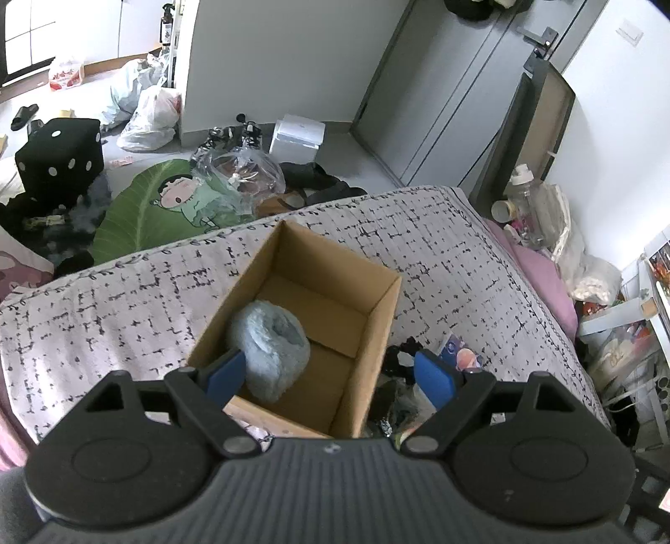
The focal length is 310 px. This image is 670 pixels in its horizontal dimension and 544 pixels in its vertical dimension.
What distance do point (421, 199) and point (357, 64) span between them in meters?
1.076

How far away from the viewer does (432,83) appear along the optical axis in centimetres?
111.0

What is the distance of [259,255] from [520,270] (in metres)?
0.556

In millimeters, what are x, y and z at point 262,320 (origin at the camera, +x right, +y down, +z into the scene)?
(-62, 37, 278)

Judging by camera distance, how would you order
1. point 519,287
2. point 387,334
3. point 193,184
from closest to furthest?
1. point 387,334
2. point 519,287
3. point 193,184

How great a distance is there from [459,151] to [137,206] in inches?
49.48

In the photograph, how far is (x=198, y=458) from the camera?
52mm

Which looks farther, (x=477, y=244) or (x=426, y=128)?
(x=426, y=128)

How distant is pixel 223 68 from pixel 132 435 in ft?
4.264

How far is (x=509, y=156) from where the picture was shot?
656mm

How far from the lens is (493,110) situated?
0.947m

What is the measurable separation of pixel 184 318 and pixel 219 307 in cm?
10.8

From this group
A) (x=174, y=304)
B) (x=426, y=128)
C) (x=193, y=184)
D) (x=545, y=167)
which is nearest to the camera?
(x=174, y=304)

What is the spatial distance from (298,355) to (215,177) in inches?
35.56

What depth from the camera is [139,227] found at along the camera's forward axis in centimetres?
87.3

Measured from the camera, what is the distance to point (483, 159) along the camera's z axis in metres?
1.061

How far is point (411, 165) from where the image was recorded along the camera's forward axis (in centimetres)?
136.5

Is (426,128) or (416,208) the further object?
(426,128)

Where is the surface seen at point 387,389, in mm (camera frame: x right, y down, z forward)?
(65, 128, 344)

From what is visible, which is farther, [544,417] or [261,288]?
[261,288]

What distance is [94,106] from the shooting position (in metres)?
1.051

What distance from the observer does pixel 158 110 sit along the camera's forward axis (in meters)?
0.953

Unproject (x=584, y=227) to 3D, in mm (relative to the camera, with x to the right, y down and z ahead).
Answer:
(860, -180, 785)
